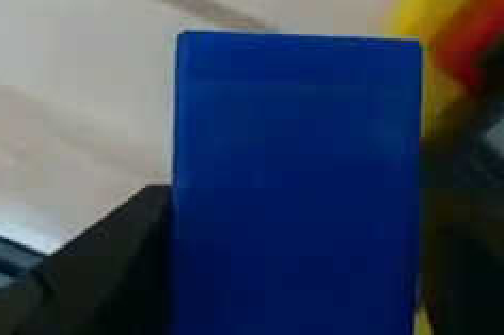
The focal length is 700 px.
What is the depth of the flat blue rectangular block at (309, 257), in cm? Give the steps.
Real size ≈ 3.3 cm
Edge pixels: (172, 254), (417, 260)
Apparent size = sqrt((417 - 172)^2 + (260 - 254)^2) = 245 px
Depth = focal length * real size / apparent size = 700 * 3.3 / 245 = 9.4 cm
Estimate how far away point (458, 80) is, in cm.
19.0
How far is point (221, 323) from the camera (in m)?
0.092
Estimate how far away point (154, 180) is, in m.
0.219
